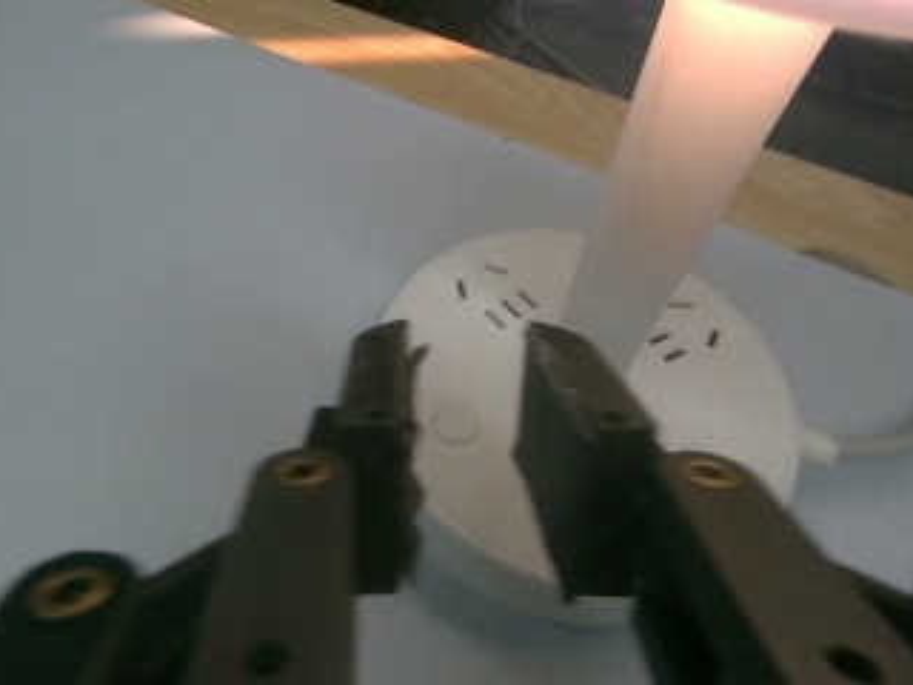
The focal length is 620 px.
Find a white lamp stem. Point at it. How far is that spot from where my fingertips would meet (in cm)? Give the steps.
Where the fingertips would meet: pixel (453, 378), depth ≈ 11.2 cm
White lamp stem: pixel (731, 58), depth ≈ 8.9 cm
Ahead = object depth - fingertip depth = 8.9 - 11.2 = -2.3 cm
Right of the fingertips ≈ 3.8 cm
Down from the fingertips ≈ -4.7 cm
Distance = √(ahead² + right² + down²) = √((-2.3)² + 3.8² + (-4.7)²) = 6.5 cm
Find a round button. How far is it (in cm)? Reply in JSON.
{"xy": [452, 420], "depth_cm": 15.8}
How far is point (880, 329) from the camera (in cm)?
22.3
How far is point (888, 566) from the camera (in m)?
0.170
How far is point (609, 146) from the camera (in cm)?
31.5
